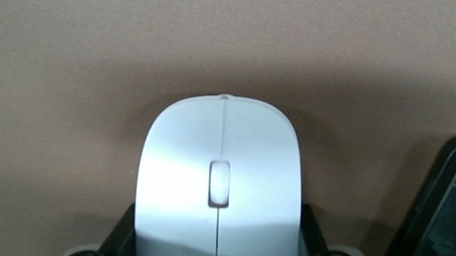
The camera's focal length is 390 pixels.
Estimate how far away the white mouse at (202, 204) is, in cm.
12.7
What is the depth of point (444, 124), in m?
0.147
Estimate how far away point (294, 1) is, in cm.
13.8
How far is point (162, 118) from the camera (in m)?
0.130
